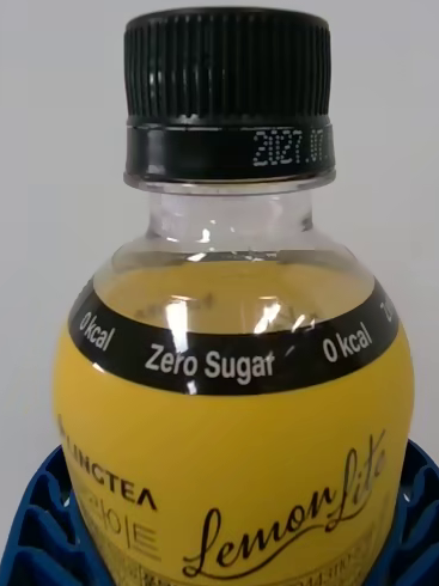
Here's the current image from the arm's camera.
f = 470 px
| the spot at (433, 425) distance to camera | 29.6cm |
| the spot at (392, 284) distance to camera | 28.3cm |
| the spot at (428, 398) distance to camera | 29.3cm |
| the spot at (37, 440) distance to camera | 36.4cm |
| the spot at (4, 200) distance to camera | 32.9cm |
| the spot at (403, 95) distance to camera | 27.2cm |
